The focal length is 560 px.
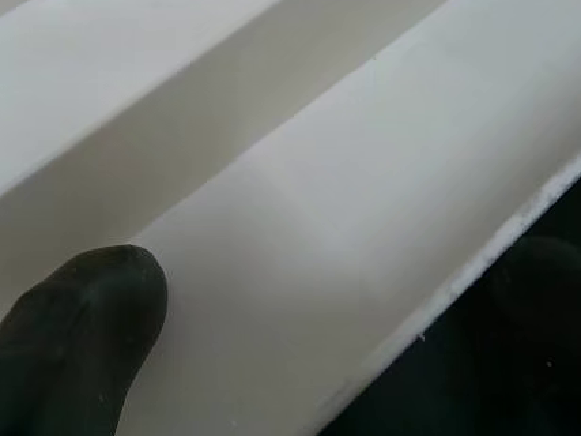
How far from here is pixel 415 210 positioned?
0.11m

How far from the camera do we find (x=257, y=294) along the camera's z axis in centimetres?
10.3

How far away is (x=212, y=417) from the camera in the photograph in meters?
0.09

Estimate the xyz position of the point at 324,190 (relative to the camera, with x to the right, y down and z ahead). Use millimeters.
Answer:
(7, -6, 115)

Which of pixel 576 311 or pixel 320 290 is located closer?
pixel 576 311

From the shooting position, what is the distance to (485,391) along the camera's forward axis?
0.302ft

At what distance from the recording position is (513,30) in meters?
0.14

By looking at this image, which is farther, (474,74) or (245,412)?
(474,74)

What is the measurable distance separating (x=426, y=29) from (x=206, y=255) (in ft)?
0.27

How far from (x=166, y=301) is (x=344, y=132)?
0.05 m

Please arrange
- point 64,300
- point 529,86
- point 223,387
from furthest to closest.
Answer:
point 529,86
point 223,387
point 64,300

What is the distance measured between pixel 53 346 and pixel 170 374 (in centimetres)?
3.5

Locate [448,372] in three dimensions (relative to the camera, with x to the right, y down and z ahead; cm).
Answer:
(2.7, 2.6, 9.4)

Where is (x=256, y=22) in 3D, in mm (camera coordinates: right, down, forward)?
(-7, -40, 114)

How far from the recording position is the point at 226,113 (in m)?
0.12

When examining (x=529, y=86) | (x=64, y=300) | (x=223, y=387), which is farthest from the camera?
(x=529, y=86)

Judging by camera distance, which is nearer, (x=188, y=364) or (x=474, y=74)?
(x=188, y=364)

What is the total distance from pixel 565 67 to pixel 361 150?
0.164 ft

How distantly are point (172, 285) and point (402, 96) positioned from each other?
2.64 inches

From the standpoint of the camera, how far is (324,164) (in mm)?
119

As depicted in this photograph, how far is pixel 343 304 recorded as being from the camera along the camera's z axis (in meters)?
0.10

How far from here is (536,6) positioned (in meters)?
0.14
